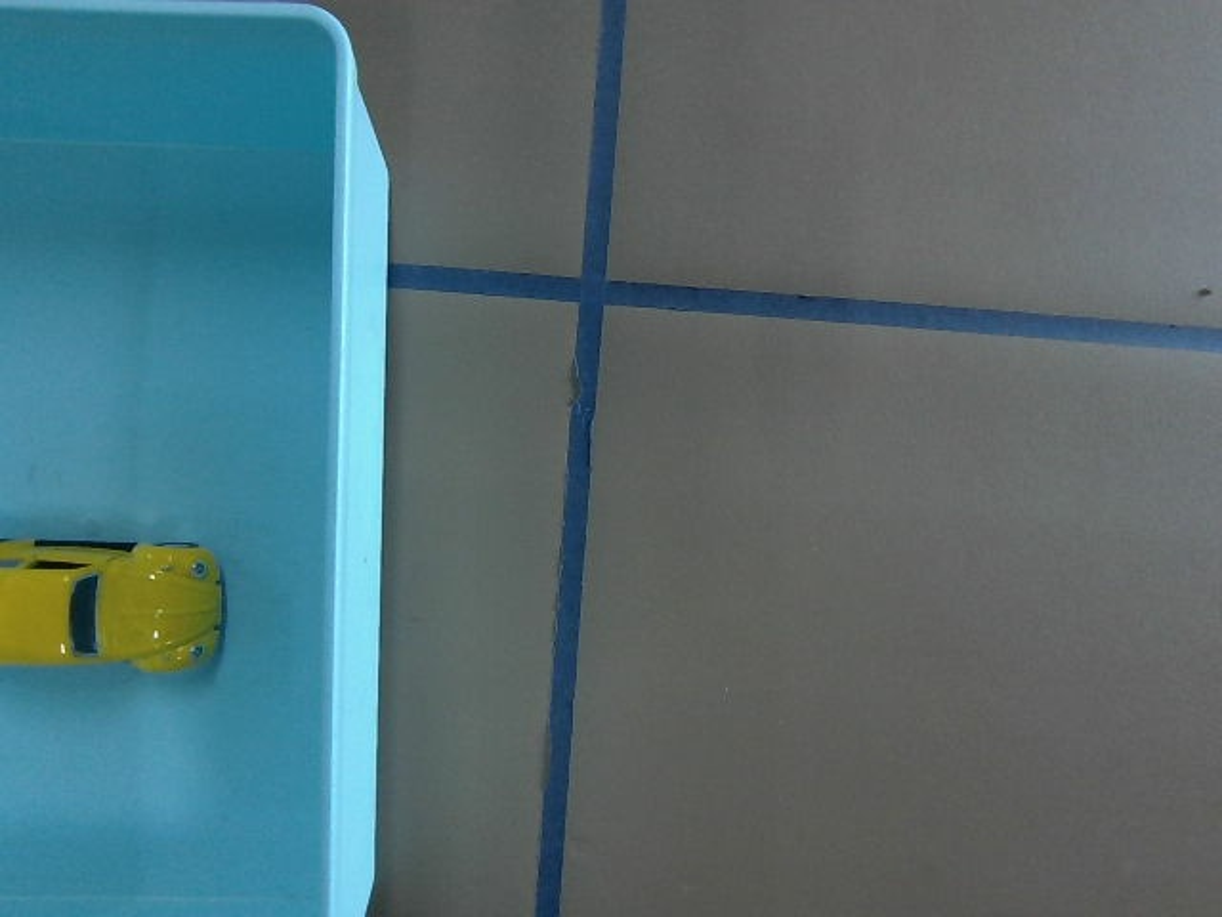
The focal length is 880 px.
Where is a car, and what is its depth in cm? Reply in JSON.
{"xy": [83, 602], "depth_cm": 31.9}
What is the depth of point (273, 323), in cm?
35.5
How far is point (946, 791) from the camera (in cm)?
37.3
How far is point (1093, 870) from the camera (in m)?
0.376
